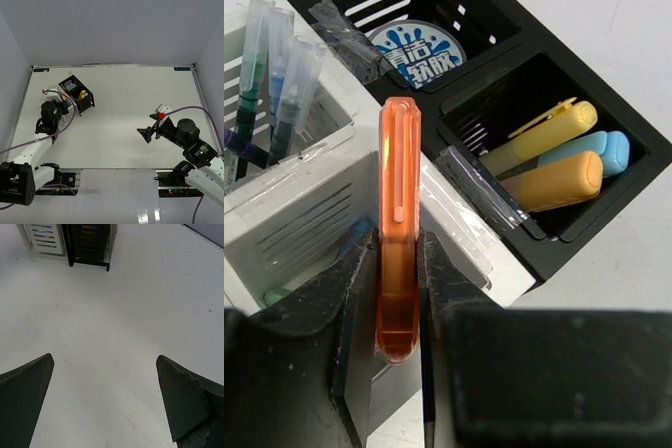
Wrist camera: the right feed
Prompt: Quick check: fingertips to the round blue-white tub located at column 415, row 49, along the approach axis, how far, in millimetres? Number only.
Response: 149

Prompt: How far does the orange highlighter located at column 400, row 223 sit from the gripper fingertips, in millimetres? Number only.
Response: 18

